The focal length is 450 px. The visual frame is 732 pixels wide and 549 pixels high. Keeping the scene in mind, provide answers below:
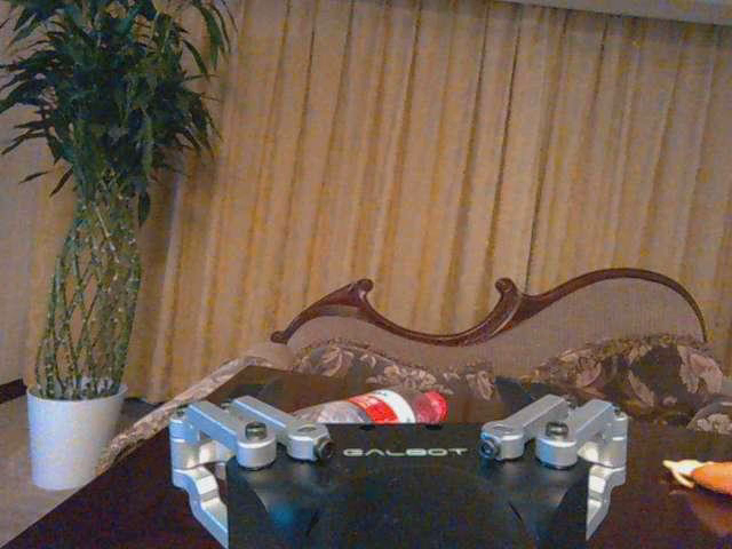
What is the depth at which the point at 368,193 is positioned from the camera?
7.457 ft

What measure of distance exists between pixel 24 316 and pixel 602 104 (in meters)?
3.17

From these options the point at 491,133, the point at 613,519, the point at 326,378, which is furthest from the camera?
the point at 491,133

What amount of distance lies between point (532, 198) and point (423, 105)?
712 millimetres

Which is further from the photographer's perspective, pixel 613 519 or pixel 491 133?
pixel 491 133

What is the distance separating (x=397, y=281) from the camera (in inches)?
90.03

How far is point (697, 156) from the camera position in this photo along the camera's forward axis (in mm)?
2236

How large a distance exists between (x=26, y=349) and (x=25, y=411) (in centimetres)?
34.5

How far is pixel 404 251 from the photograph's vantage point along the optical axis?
2279 mm

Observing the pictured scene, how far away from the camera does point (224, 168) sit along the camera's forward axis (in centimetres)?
229.8

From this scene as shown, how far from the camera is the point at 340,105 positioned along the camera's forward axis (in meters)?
2.27

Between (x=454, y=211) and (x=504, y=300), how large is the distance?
65.1 cm

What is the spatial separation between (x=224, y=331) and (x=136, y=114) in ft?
3.72

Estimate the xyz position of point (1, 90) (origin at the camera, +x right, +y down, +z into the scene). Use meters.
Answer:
(-1.637, -0.843, 1.992)

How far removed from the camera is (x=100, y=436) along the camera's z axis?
1.68m

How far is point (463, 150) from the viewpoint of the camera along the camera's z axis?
2.25 metres

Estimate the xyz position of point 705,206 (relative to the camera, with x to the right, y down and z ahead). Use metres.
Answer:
(1.688, -0.369, 2.241)

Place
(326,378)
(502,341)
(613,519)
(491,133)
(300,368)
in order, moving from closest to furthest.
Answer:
(613,519) < (326,378) < (300,368) < (502,341) < (491,133)

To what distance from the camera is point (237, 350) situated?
232.3 centimetres

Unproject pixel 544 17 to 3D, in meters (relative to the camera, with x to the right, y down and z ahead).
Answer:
(0.870, -1.295, 2.205)

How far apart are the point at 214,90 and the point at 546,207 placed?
1.79 m

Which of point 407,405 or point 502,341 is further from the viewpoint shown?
point 502,341

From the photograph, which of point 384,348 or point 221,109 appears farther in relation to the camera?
point 221,109
